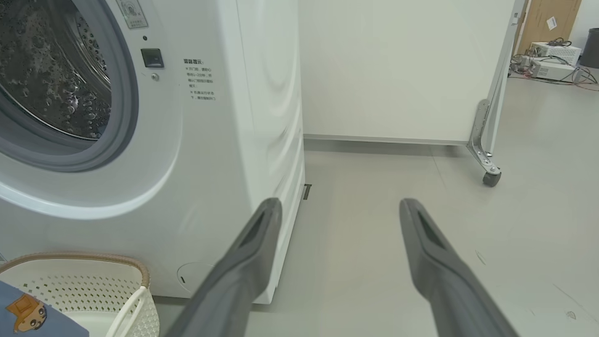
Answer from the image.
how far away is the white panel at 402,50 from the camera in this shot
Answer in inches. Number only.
35.2
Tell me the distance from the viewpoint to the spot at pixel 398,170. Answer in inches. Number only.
39.6
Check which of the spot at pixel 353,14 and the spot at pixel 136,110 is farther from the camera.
spot at pixel 353,14
